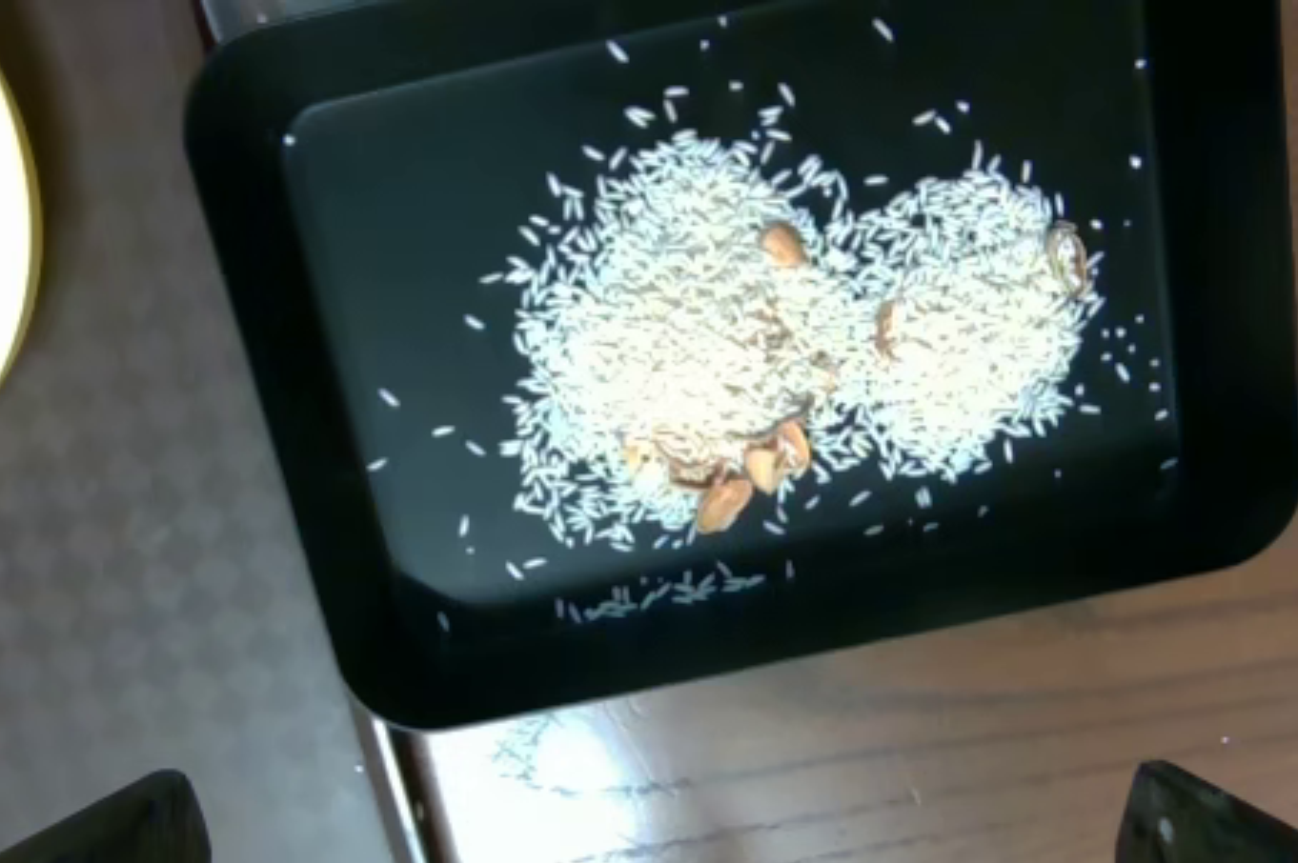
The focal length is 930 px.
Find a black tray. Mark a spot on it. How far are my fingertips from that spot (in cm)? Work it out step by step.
Where the fingertips would meet: pixel (641, 850), depth ~ 9.5 cm
Black tray: pixel (438, 98), depth ~ 26.2 cm
Ahead = object depth - fingertip depth = 26.2 - 9.5 = 16.7 cm
Right of the fingertips ~ -5.8 cm
Down from the fingertips ~ -15.1 cm
Total distance = sqrt(ahead**2 + right**2 + down**2) = sqrt(16.7**2 + (-5.8)**2 + (-15.1)**2) = 23.2 cm
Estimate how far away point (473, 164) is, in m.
0.266
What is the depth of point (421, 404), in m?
0.279
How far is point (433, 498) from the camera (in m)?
0.286
